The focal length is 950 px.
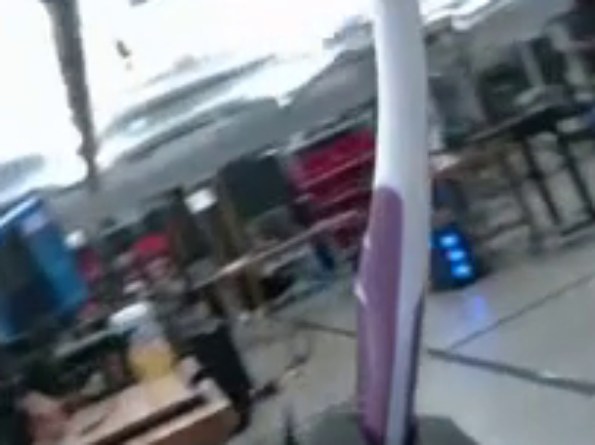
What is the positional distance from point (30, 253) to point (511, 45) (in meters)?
3.63

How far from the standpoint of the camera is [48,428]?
6.656 feet

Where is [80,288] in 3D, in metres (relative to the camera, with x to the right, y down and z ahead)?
(-0.736, 0.227, 3.232)

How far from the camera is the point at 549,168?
241.24 inches

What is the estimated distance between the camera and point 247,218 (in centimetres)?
538.2

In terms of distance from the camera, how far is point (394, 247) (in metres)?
0.10

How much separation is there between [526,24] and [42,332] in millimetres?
3853

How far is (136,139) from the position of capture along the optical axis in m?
5.67

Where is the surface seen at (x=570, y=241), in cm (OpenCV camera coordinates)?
(182.3, 13.3, 634.5)

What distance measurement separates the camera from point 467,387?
438.5 cm

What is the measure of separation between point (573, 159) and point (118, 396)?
429.2 centimetres

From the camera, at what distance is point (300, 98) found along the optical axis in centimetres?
592.1

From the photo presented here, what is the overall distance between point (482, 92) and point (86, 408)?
406.0 cm

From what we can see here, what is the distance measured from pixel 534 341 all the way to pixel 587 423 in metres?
1.34

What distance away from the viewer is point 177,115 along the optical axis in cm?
573.8

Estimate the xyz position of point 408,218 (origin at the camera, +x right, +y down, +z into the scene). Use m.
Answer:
(0.012, 0.000, 0.105)

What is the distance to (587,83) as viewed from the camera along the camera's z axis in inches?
234.73
